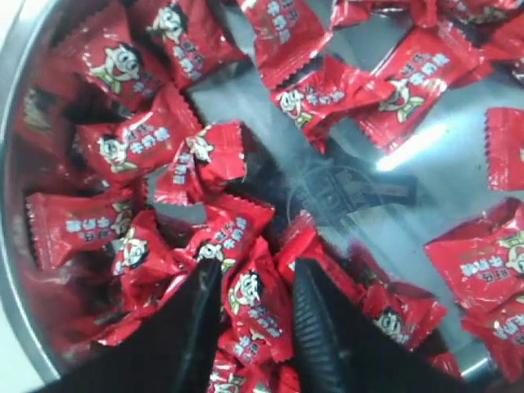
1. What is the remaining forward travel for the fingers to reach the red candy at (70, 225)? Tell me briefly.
Roughly 0.024 meters ahead of the tips.
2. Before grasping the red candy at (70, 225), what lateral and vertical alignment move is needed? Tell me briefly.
Shift it 0.064 meters to the left and 0.008 meters up.
